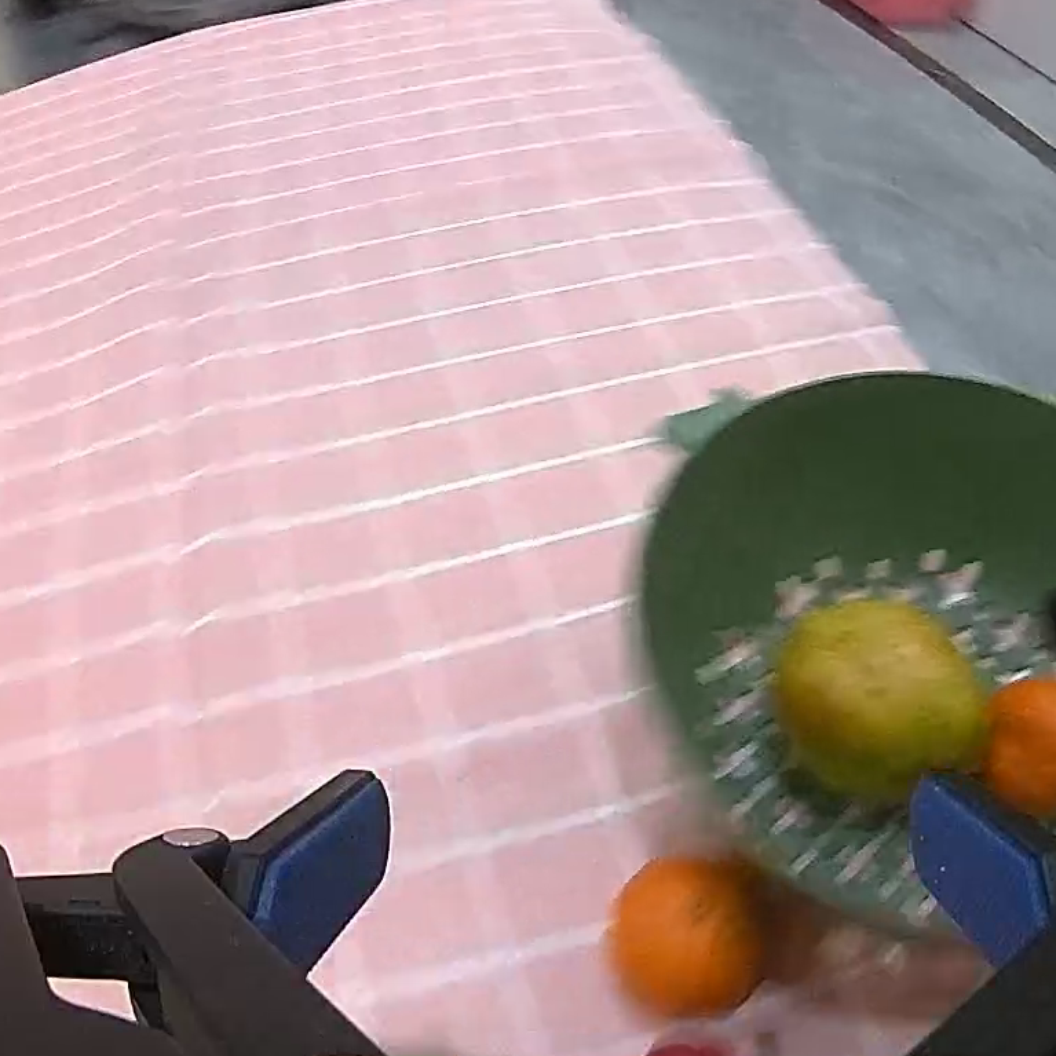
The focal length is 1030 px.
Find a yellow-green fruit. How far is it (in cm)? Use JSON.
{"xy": [876, 694], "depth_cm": 28.6}
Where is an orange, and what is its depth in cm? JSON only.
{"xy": [684, 943], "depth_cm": 26.0}
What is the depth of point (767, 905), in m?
0.278
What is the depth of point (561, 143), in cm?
60.1
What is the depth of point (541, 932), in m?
0.295
